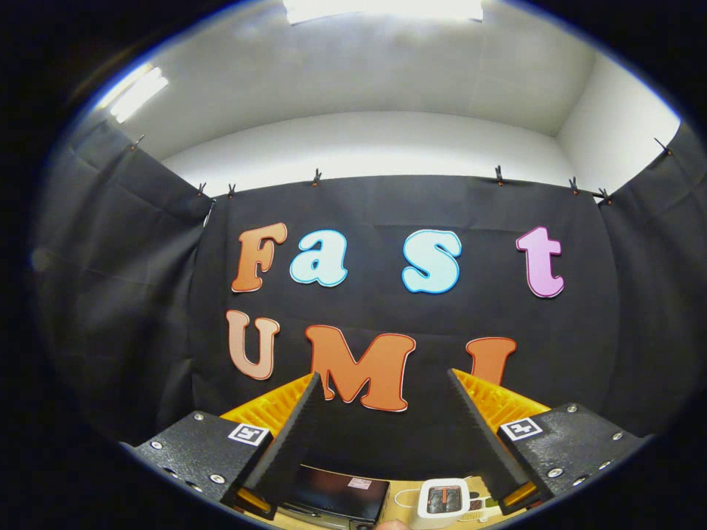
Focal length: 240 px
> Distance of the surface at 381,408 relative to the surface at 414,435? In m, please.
0.149 meters
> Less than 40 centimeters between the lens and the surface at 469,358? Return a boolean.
False
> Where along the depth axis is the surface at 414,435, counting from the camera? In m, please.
0.525 meters
